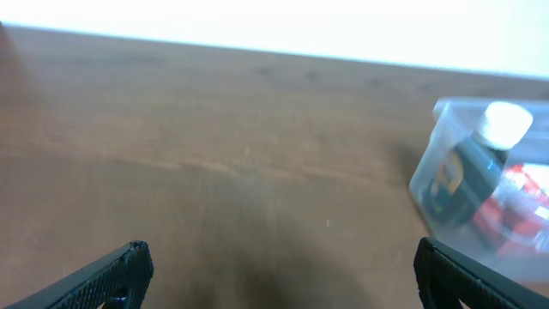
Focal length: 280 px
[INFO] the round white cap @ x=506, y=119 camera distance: 20cm
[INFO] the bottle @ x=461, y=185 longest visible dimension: 11cm
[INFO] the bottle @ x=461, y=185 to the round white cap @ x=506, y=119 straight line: 6cm
